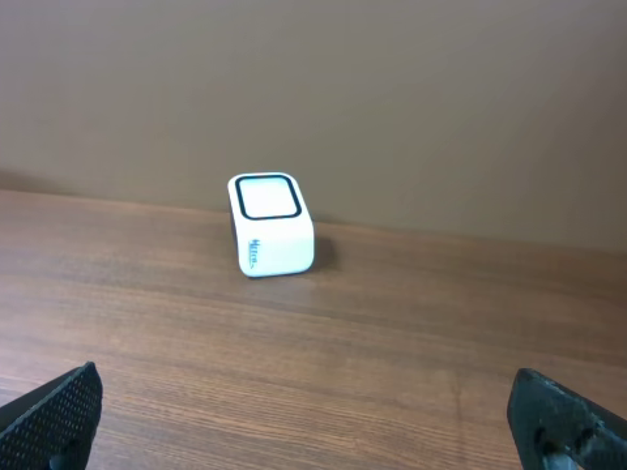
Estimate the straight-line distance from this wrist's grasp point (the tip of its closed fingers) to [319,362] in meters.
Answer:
0.289

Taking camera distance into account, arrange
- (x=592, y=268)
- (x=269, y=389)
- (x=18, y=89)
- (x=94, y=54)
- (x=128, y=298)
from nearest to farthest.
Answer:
(x=269, y=389) < (x=128, y=298) < (x=592, y=268) < (x=94, y=54) < (x=18, y=89)

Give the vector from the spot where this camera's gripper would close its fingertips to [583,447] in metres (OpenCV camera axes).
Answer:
(0.048, 0.001, -0.023)

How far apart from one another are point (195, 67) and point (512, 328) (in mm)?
508

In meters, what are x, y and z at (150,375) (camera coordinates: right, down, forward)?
(-0.135, 0.117, 0.348)

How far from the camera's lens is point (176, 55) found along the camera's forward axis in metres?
0.572

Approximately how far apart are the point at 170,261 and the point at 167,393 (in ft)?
0.712

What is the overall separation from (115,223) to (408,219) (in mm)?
427

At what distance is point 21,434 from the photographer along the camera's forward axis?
6.8 centimetres

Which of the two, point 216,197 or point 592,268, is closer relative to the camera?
point 592,268

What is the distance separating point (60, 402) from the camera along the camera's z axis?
0.257 feet

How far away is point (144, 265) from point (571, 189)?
56.2 cm

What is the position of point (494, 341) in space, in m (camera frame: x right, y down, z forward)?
(0.174, 0.102, 0.409)

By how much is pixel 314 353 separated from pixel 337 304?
82 mm

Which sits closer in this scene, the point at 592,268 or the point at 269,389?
the point at 269,389

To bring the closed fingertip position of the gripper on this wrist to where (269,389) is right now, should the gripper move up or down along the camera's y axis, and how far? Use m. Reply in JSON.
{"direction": "down", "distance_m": 0.090}

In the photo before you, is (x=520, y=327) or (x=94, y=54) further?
(x=94, y=54)

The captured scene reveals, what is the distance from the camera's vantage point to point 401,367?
1.218ft

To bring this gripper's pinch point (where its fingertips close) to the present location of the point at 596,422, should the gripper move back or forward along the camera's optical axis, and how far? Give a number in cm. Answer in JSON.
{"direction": "back", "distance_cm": 2.5}

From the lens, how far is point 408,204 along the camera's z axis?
616mm

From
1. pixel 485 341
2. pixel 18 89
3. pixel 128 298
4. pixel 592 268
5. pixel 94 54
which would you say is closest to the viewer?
pixel 485 341

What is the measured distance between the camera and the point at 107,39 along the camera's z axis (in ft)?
1.892

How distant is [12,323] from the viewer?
39.8 cm

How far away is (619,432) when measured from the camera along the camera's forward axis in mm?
66

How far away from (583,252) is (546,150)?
155 millimetres

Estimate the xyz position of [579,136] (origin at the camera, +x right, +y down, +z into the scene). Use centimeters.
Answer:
(33.7, -12.5, 53.9)

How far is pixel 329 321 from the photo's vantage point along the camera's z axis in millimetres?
427
